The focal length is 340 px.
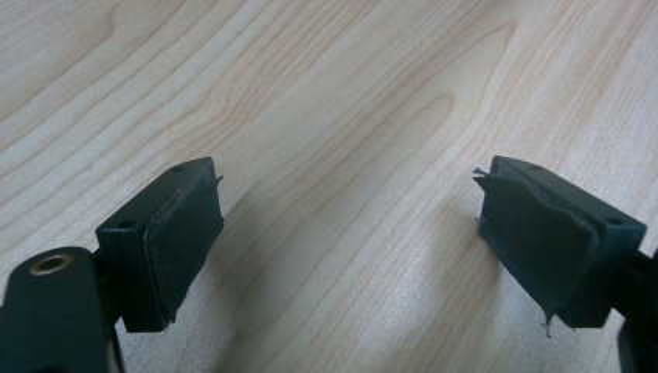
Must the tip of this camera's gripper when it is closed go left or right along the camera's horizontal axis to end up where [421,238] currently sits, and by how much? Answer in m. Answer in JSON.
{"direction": "right", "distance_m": 0.018}

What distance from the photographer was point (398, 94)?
0.12 metres

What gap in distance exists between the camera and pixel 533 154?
0.11 m

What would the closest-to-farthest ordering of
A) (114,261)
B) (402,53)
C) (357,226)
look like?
(114,261) → (357,226) → (402,53)

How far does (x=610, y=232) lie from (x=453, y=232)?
1.76 inches

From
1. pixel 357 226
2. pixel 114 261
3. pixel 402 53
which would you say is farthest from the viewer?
pixel 402 53

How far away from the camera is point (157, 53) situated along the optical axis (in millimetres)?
130

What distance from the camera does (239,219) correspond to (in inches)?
4.10

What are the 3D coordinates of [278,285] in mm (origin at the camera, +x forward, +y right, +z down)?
(96, -15, 28)

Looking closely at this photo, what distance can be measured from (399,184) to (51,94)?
129mm

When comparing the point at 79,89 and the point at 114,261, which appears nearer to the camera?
the point at 114,261

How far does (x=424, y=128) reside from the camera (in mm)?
117

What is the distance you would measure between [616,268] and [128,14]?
179 millimetres

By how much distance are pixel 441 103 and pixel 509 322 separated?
2.92 inches

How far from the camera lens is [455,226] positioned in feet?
0.34

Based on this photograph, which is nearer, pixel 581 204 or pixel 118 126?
pixel 581 204

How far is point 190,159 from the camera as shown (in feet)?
0.37

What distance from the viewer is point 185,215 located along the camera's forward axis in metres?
0.08

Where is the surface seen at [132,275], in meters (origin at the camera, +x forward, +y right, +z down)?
(0.064, -0.038, 0.017)

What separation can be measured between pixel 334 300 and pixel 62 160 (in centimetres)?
10.1

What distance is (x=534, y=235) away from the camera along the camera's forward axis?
7.5 cm

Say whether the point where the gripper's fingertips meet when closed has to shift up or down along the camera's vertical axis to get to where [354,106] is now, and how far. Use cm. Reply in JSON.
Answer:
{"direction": "up", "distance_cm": 3.1}

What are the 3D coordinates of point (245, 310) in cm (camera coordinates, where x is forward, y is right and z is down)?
(9.4, -2.3, 3.4)

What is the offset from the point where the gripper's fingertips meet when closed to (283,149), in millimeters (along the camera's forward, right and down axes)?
(2, -25, -14)

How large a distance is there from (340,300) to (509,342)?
1.85 inches

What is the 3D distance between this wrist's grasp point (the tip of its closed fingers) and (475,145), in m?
0.04

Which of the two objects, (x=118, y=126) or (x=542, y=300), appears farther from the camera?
(x=118, y=126)
